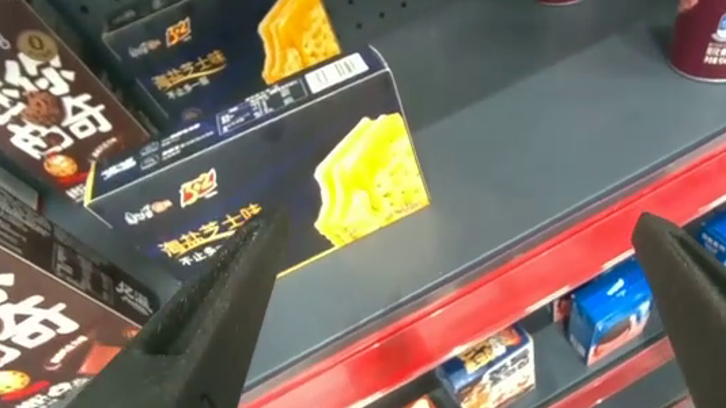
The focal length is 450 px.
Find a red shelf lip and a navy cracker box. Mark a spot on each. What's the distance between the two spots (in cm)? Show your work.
Red shelf lip: at (299, 405), depth ~ 26.2 cm
Navy cracker box: at (303, 154), depth ~ 23.7 cm
Gap in the image plane ~ 14.4 cm
Depth gap = 26.2 - 23.7 = 2.5 cm
Total distance = sqrt(gap in the image plane**2 + depth gap**2) = sqrt(14.4**2 + 2.5**2) = 14.6 cm
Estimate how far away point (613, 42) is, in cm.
37.3
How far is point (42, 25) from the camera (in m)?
0.292
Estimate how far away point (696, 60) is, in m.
0.317
